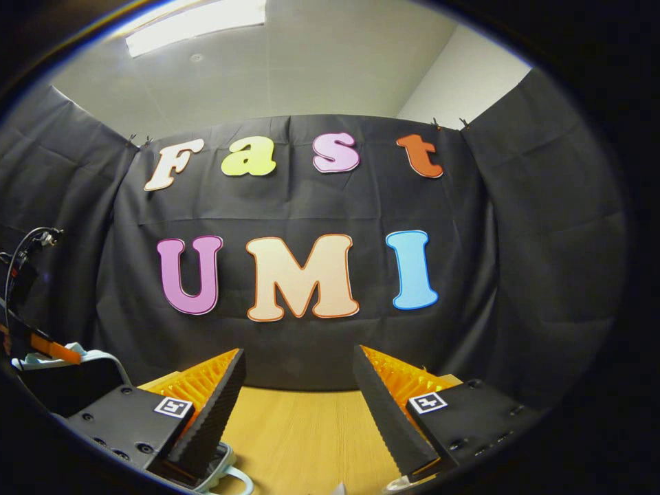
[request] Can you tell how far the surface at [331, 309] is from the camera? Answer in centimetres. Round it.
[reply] Approximately 73 centimetres.
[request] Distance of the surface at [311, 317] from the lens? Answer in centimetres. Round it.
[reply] Approximately 72 centimetres.
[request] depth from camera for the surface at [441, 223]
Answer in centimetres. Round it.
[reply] Approximately 86 centimetres.
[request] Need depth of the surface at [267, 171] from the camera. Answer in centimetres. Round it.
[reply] Approximately 87 centimetres.
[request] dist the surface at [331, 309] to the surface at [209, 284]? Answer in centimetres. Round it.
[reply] Approximately 45 centimetres.
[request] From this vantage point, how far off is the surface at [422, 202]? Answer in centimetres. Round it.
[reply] Approximately 88 centimetres.
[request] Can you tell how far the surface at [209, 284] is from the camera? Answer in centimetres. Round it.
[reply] Approximately 69 centimetres.
